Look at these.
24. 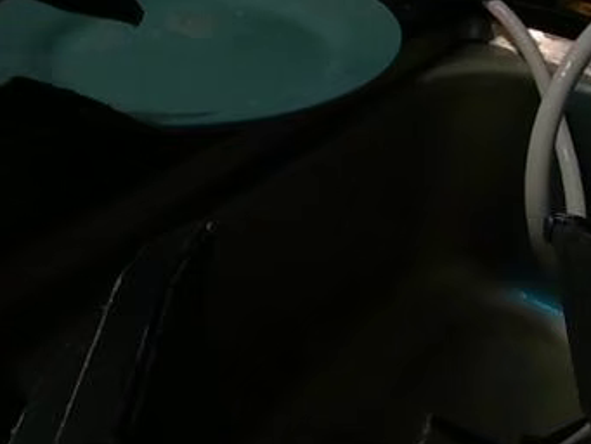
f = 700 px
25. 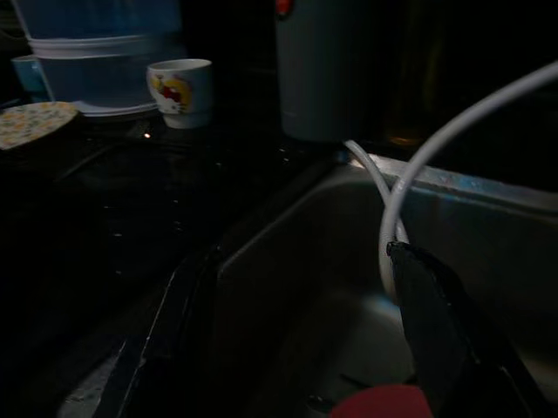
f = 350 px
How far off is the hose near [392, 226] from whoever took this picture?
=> Approx. 26.3 centimeters.
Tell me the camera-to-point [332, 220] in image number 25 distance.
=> Approx. 41.3 centimeters.
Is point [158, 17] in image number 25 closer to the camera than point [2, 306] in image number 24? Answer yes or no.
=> No.
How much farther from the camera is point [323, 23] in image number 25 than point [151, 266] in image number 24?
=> 26.9 centimeters.
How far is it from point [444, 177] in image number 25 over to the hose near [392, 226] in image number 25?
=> Approx. 16.5 centimeters.
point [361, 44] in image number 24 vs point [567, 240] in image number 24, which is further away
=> Point [361, 44] in image number 24.
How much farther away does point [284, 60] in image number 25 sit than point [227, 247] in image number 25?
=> Approx. 10.4 centimeters.
